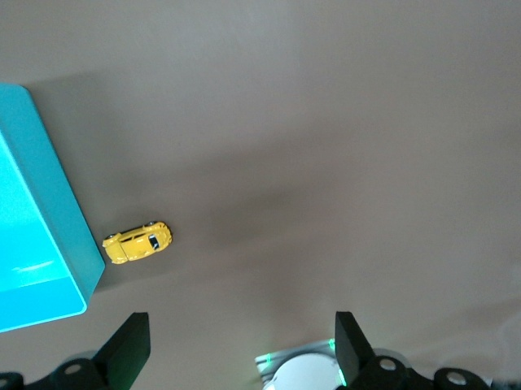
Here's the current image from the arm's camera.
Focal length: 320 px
What's the minimum gripper opening that fits around the yellow beetle car (metres)? Round it. -> About 0.05 meters.
What's the camera's distance to the teal bin (metres)? Round it. -> About 0.51 meters.
real length of the yellow beetle car (metres)? Round it. -> About 0.10 meters.
How far away does the yellow beetle car sit from the point where this was shot (metres)? Round it. -> About 0.48 meters.
